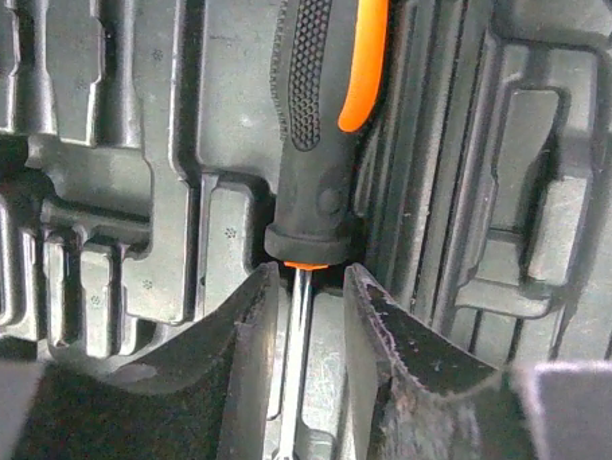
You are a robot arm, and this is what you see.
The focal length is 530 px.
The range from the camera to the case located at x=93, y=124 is 0.164 m.
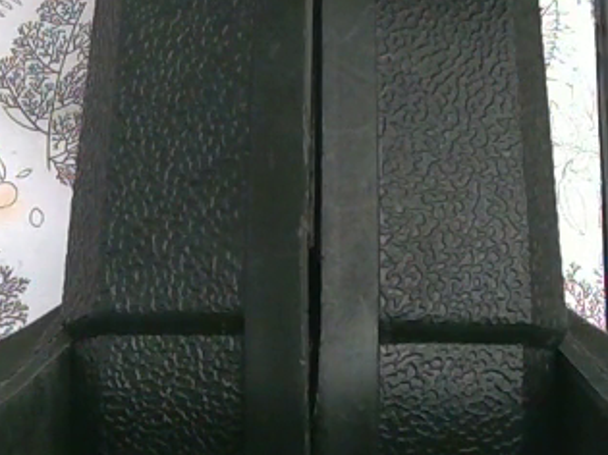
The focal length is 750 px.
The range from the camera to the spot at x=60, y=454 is 0.097 m.
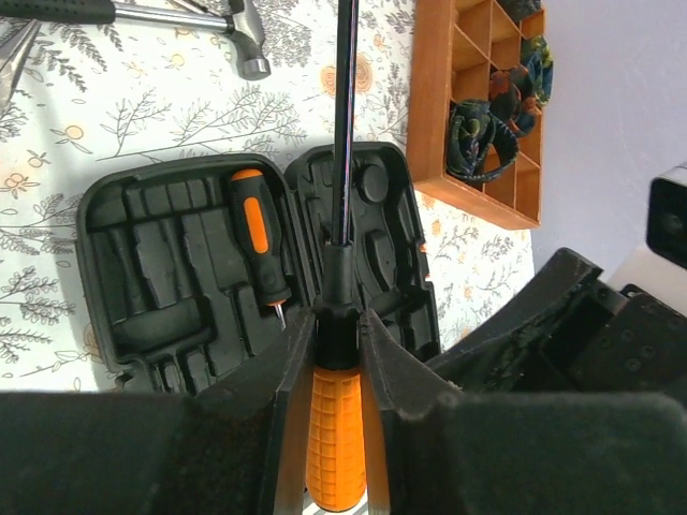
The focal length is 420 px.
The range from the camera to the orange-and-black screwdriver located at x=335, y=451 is 0.145 m.
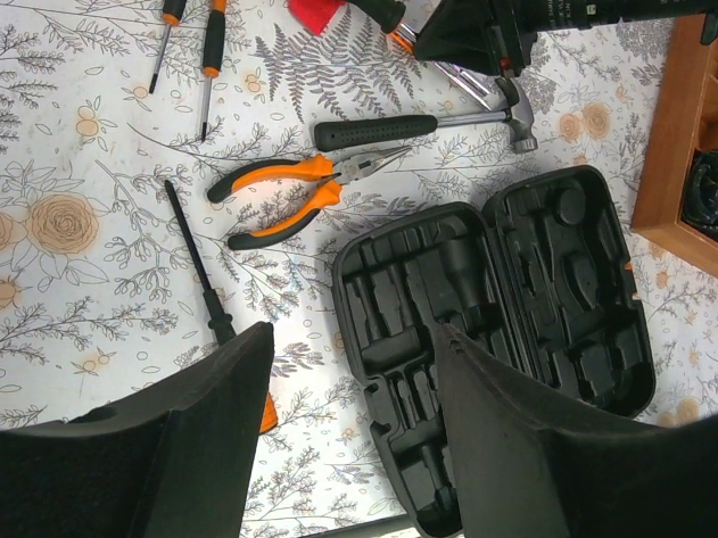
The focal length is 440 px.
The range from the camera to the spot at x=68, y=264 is 0.284 m.
